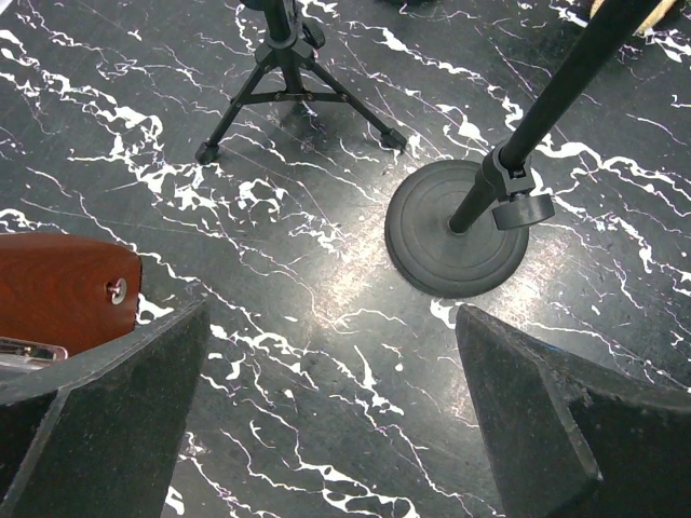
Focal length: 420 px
sideways move needed to align with the tripod at (288,53)?
Compared with the fingertips, the tripod at (288,53) sits off to the side by 0.033 metres to the left.
distance from fingertips to the black round-based microphone stand at (455,250)?
From the end effector fingertips to the black round-based microphone stand at (455,250) it is 0.208 metres.
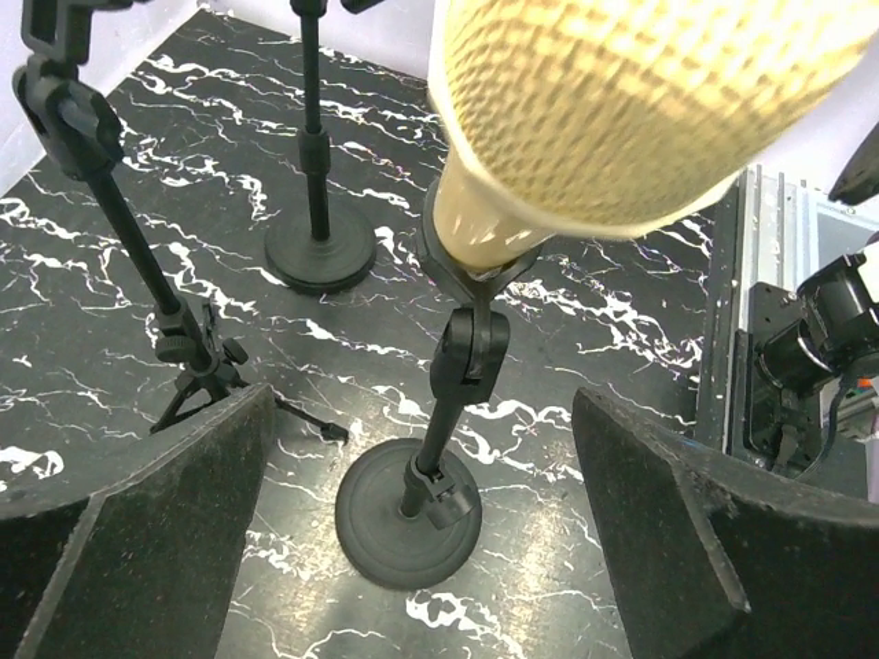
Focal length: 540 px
sideways move needed to align with the black round-based microphone stand at (407,500)?
Compared with the fingertips, the black round-based microphone stand at (407,500) sits off to the side by 0.014 metres to the left.
distance from fingertips to the tripod stand at (77,126)?
From the end effector fingertips to the tripod stand at (77,126) it is 0.151 metres.
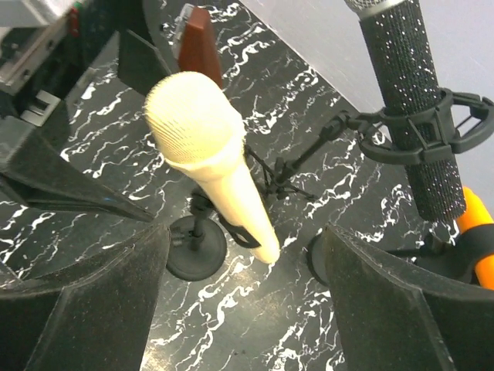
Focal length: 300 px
sideways move needed to align with the orange microphone at (475,216)?
Compared with the fingertips, the orange microphone at (475,216) sits off to the side by 0.243 metres to the right.
distance from fingertips to the black round-based microphone stand at (197,251)?
From the end effector fingertips to the black round-based microphone stand at (197,251) it is 0.407 metres.
